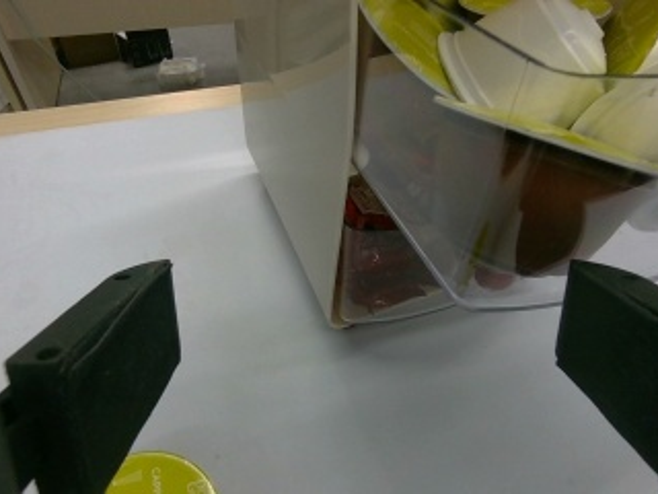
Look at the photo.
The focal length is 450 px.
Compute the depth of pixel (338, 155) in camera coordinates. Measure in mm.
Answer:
147 mm
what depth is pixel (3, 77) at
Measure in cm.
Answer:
140 cm
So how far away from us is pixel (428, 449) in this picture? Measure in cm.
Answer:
19 cm
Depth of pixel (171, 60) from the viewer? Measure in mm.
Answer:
1934 mm
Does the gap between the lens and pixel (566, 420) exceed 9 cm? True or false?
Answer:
True
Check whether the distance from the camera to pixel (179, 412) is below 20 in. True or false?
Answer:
True
